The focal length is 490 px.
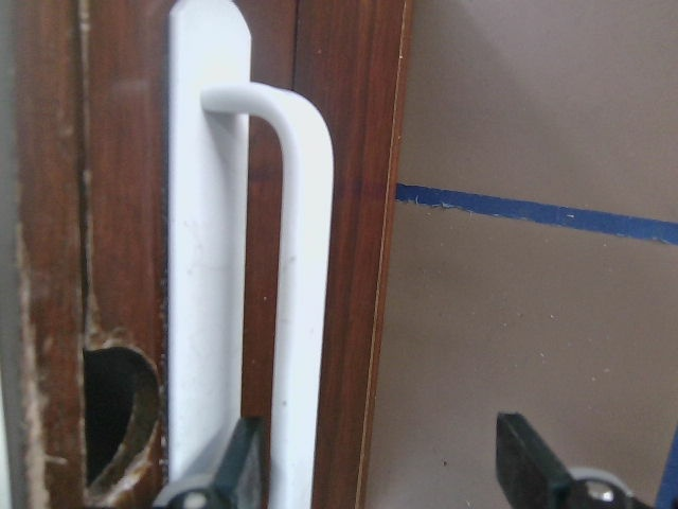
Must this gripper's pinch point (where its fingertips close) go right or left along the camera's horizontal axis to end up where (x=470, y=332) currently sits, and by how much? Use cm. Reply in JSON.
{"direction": "right", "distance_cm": 5.9}

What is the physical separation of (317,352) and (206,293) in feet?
0.110

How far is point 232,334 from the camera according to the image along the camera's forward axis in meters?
0.144

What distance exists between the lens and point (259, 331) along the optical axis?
166mm

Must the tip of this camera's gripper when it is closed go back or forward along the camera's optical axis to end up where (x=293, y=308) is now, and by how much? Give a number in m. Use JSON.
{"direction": "back", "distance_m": 0.041}

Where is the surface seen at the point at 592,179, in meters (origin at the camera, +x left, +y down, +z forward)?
(-0.119, -0.036, 0.231)

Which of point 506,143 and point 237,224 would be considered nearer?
point 237,224

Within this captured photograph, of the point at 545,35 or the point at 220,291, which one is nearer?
the point at 220,291

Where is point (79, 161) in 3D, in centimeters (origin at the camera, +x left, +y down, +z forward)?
(5.2, -1.9, 9.8)

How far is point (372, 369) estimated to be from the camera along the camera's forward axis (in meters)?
0.287

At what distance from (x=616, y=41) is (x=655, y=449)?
0.628ft

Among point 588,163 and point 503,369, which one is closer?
point 588,163

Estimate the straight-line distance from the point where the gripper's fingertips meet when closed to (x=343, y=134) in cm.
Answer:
11.9

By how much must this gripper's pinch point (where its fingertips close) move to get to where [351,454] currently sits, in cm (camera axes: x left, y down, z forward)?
(0.6, 5.4, 11.8)

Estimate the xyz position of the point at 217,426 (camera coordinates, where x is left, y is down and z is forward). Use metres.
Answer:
(0.036, 0.049, 0.143)

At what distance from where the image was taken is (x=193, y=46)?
11.4 cm

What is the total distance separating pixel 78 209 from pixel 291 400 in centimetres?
6.6

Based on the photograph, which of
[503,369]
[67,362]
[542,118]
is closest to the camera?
[67,362]

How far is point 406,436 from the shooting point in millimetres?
294

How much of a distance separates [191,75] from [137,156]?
23mm

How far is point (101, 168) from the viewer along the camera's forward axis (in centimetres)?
10.3

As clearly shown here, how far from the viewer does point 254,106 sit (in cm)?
11.5

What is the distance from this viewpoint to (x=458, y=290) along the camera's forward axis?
267 millimetres

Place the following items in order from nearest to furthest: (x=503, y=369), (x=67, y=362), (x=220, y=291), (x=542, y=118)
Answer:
(x=67, y=362), (x=220, y=291), (x=542, y=118), (x=503, y=369)

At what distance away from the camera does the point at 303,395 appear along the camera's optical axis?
0.125 meters

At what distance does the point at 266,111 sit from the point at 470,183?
165mm

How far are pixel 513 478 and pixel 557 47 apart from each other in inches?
7.54
